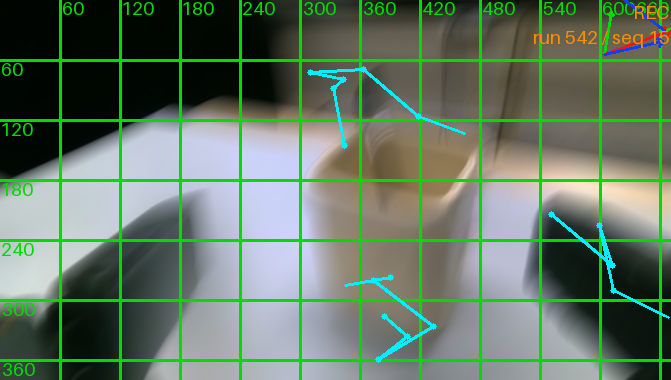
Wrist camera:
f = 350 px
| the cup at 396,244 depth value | 16.9 cm. |
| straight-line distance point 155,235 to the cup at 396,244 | 12.0 cm. |
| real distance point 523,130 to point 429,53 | 49.0 cm. |
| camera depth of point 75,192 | 42.5 cm. |
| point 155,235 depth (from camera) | 7.2 cm. |
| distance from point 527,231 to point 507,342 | 10.9 cm. |
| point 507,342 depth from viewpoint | 20.8 cm. |
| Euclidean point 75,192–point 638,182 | 63.8 cm. |
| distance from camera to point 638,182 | 34.7 cm. |
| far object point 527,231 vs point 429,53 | Point 429,53. |
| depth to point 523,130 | 138.2 cm. |
